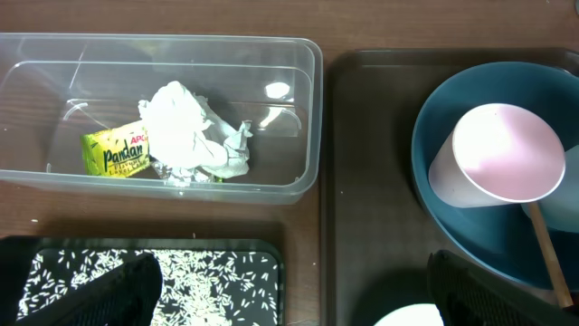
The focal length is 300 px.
(1) In the image, to move the black tray seen at (381, 234) to the white-pink cup, is the direction down or up?
Solution: up
(2) In this wrist photo, which way must the black tray seen at (381, 234) be shifted sideways to sit at the horizontal centre?
Solution: left
(3) Does the black tray seen at (381, 234) appear to the left or to the right of the white-pink cup in the frame?
Solution: left
(4) To get to the black tray seen at (381, 234) in this view, which way must the yellow-green wrapper slide, left or right?
Solution: right
(5) Vertically in the frame, which direction is the yellow-green wrapper from the black tray seen at (381, 234): down or up?
Solution: up
